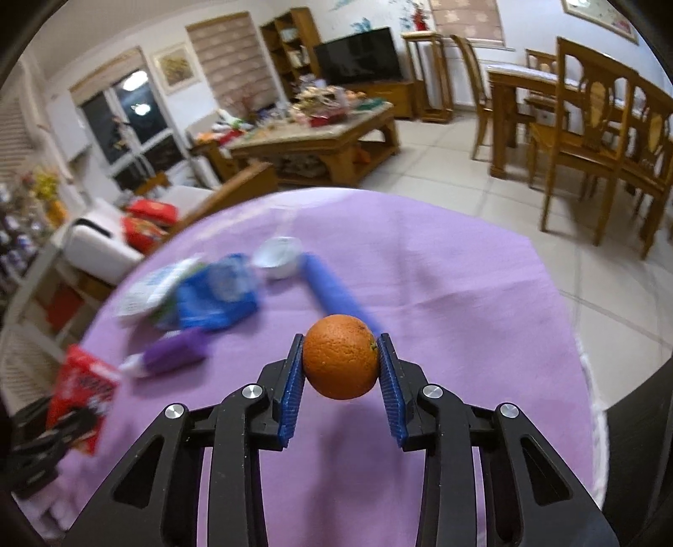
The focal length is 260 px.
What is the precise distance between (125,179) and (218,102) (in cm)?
167.2

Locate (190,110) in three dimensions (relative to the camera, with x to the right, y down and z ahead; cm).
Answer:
(-199.5, -230.3, 254.2)

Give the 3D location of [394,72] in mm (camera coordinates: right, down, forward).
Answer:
(668, -2479, 2312)

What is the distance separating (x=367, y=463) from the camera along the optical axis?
111mm

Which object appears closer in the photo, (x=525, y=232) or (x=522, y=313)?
(x=522, y=313)

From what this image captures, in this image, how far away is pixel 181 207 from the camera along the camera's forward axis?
5.300ft

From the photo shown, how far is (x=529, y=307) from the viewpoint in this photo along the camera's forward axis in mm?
132

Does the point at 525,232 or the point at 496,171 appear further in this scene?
the point at 496,171

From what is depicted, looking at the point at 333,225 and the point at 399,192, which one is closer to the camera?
the point at 333,225

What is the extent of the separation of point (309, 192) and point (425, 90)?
3150 mm

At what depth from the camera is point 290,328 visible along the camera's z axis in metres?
0.183

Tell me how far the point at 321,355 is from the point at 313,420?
0.194ft

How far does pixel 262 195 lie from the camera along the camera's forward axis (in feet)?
3.263

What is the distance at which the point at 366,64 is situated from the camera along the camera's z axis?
2407 mm

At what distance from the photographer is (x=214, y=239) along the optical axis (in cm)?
30.2

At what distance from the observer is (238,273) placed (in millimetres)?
193

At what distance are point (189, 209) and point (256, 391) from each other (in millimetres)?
1814

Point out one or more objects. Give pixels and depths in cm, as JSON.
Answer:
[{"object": "white cup", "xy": [280, 257], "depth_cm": 22.2}, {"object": "purple tube", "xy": [173, 358], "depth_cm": 16.7}, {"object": "blue stick", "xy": [332, 290], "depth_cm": 18.2}, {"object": "table", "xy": [463, 303], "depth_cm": 15.4}]
